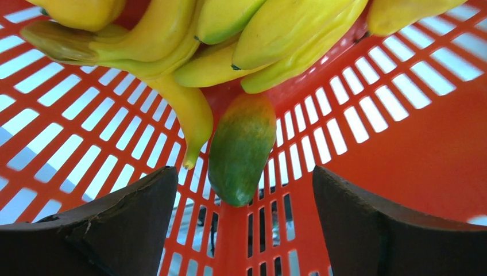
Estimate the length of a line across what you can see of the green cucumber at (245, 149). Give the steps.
Actual size ≈ 5.7 cm
Endpoints: (213, 137), (268, 158)
Apparent size = sqrt((268 - 213)^2 + (158 - 137)^2) = 59 px
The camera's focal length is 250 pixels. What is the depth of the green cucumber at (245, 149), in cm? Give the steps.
Depth = focal length * actual size / apparent size = 250 * 5.7 / 59 = 24.2 cm
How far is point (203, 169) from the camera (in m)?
0.25
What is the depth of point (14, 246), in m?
0.05
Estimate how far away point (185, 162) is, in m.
0.23
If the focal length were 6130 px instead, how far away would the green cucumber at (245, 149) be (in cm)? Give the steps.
Depth = focal length * actual size / apparent size = 6130 * 5.7 / 59 = 592.2 cm
